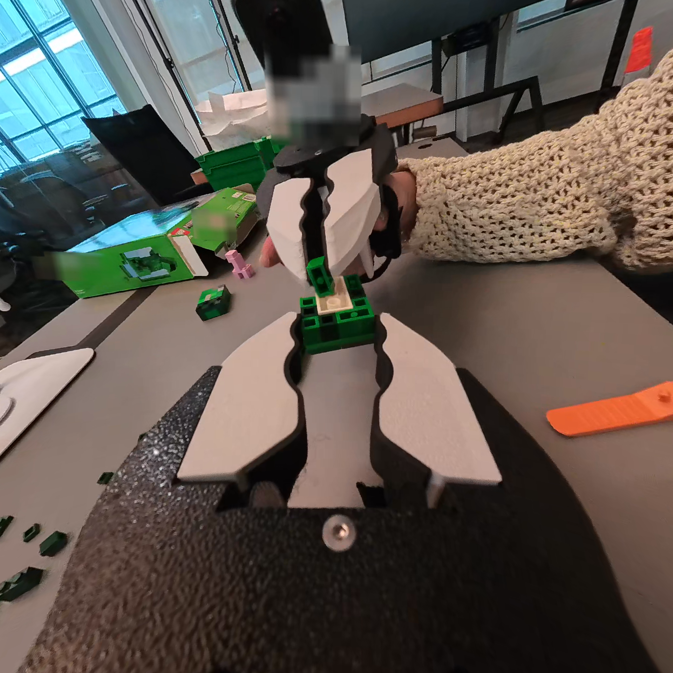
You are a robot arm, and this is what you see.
Looking through the camera, the spot at pixel (273, 190) is about 18 cm away.
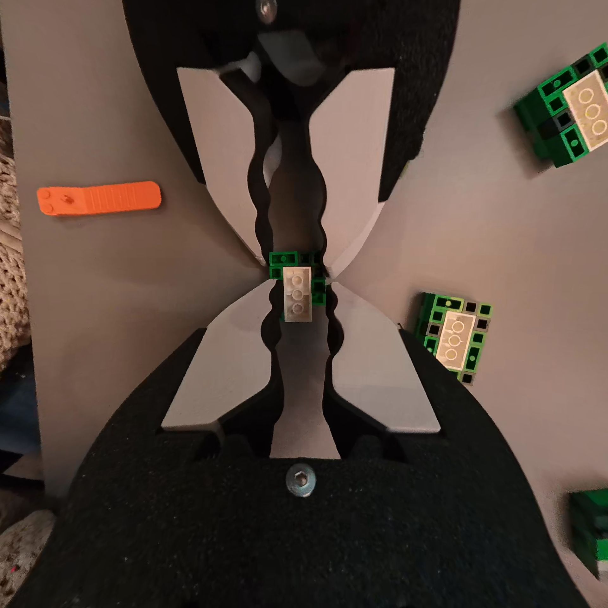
Looking through the camera, the spot at pixel (142, 385) is about 7 cm away.
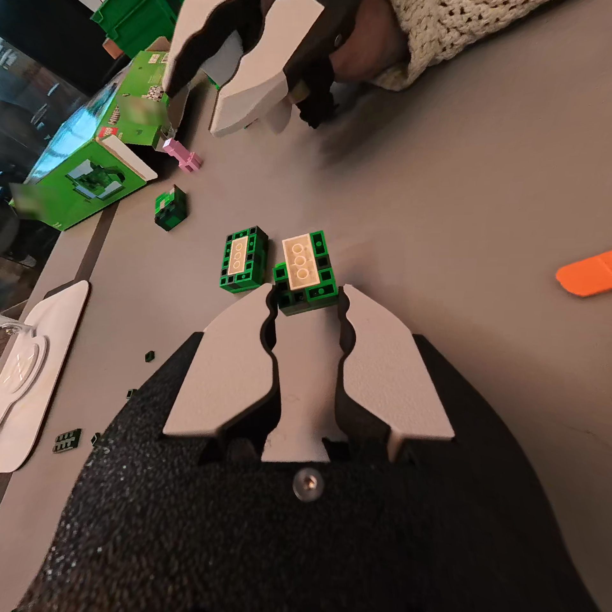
Looking through the camera, the spot at pixel (99, 193) is about 40 cm away.
